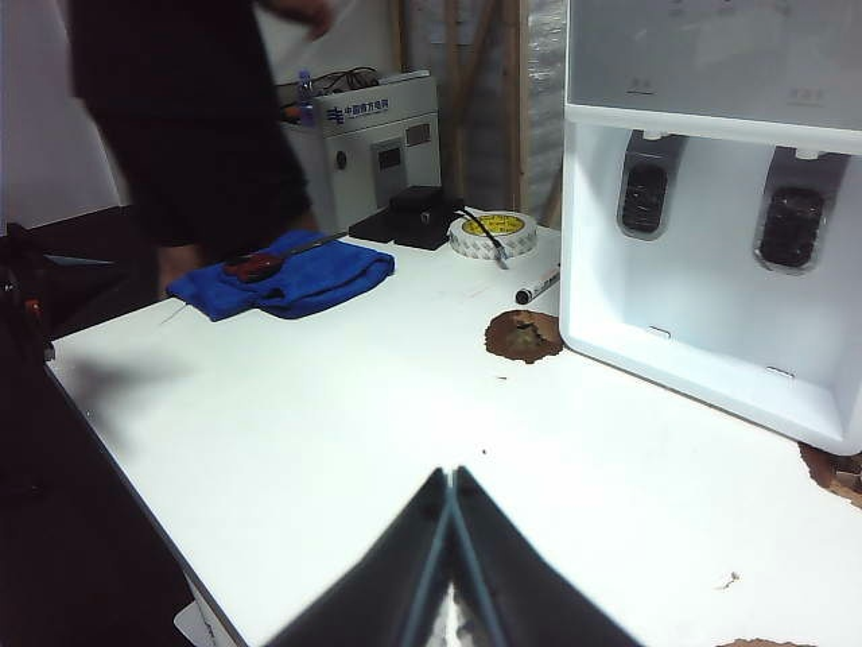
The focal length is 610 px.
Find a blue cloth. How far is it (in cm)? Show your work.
Position in the image: (327, 275)
Edge pixels: (190, 303), (394, 264)
Span in pixels = sqrt((394 - 190)^2 + (303 - 264)^2) = 208 px
Real span: about 24.5 cm
Depth = focal length * real span / span in pixels = 610 * 24.5 / 208 = 71.9 cm
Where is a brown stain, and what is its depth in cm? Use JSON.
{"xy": [525, 336], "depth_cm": 60.9}
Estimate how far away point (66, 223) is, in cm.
347.5
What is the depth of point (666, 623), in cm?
33.3
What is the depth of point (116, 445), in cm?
51.1
